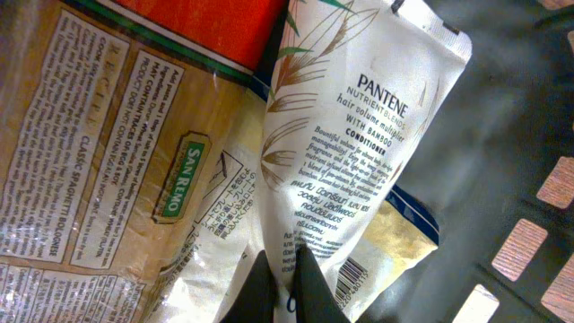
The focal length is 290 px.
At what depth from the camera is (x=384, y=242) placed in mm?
119

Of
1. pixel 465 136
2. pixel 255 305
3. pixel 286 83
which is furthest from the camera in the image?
pixel 465 136

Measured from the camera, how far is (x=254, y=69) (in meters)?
0.096

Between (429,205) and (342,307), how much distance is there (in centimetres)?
6.6

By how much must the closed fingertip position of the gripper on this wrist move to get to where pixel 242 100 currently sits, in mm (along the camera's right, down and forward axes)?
(-14, -55, 3)

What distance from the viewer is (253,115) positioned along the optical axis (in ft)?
0.337

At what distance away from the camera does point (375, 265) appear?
11.8 centimetres

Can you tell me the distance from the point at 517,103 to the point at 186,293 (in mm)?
158

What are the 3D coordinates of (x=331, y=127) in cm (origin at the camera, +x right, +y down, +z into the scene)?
(1.3, -1.1, 9.1)

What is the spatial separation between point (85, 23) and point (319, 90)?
2.45 inches

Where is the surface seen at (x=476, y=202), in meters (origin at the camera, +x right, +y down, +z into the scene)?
(0.089, 0.019, 0.137)

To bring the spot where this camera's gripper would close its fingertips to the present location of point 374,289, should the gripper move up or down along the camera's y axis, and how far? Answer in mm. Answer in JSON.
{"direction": "down", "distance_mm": 19}

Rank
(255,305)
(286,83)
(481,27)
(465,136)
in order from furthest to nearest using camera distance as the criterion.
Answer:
(465,136) > (481,27) > (286,83) > (255,305)

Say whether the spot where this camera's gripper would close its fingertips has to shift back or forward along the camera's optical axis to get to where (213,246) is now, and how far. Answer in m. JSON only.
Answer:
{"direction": "forward", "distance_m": 0.018}

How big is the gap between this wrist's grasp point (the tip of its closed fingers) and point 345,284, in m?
0.038

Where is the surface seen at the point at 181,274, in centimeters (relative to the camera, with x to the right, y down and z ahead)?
(-4.2, 4.5, 11.5)

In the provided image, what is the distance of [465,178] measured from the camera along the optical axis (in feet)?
0.448

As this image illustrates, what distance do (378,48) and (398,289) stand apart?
127 millimetres

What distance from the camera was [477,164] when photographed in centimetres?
13.3

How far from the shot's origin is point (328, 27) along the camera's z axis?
8.5 centimetres

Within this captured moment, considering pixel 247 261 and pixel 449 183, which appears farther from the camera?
pixel 449 183

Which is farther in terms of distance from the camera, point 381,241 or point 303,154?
point 381,241

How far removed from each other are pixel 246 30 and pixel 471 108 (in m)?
0.103

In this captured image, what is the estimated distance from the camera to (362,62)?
8.9 cm

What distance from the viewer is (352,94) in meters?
0.090

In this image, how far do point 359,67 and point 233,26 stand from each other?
0.128ft
